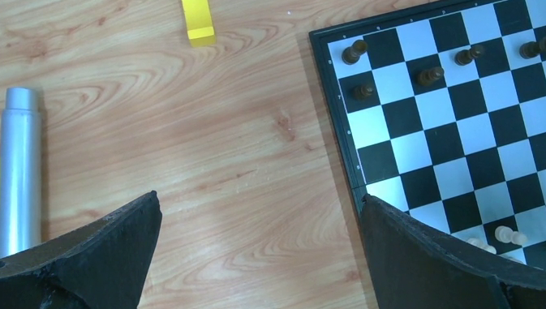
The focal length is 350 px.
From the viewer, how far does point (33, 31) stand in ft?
1.101

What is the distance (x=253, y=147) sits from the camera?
35.6 cm

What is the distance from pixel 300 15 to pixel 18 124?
287 mm

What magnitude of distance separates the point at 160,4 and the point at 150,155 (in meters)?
0.151

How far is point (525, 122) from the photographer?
14.33 inches

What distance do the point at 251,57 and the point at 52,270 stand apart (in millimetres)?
313

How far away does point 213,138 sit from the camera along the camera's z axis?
35.2cm

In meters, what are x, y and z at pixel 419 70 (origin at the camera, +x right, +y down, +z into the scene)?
(0.146, -0.083, 0.354)

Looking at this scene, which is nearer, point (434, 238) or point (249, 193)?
point (434, 238)

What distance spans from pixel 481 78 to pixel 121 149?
369 mm

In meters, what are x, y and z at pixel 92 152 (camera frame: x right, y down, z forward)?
(-0.178, -0.002, 0.340)

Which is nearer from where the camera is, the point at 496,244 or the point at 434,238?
the point at 434,238

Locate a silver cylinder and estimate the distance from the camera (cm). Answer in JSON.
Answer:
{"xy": [19, 169], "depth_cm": 30.3}

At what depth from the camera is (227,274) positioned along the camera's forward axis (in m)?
0.351

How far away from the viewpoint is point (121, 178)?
13.47 inches

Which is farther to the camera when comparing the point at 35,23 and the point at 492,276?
the point at 35,23

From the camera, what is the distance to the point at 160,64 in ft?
1.142

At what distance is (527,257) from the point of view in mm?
362
